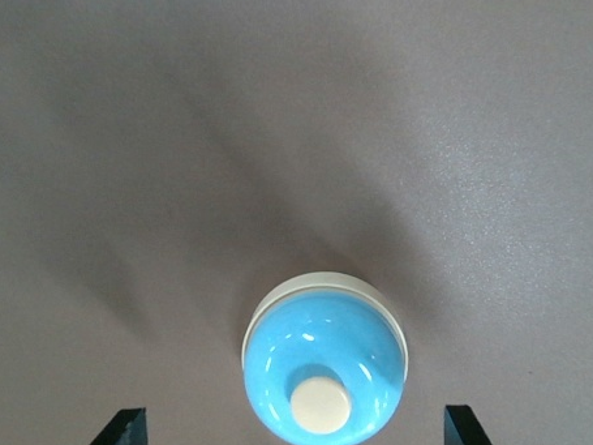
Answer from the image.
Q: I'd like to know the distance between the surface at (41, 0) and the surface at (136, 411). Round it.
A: 15cm.
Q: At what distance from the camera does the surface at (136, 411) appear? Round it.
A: 15cm.
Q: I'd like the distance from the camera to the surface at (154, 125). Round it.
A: 19cm.
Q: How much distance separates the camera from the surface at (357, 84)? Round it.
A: 18cm.
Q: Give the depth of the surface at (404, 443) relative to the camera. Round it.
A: 21cm.
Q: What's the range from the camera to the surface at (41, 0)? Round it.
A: 19cm.
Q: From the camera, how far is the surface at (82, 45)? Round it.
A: 19cm.
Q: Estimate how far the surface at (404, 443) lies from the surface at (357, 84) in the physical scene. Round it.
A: 15cm.
